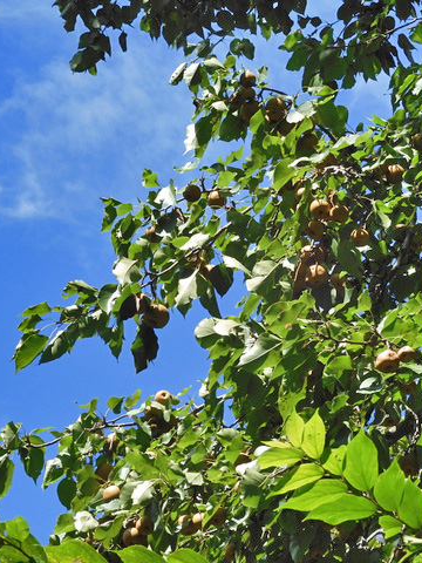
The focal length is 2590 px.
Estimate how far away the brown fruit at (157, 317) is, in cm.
580.0
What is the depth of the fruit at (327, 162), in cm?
595.0
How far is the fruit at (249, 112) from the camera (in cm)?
675.0
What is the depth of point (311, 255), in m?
6.673
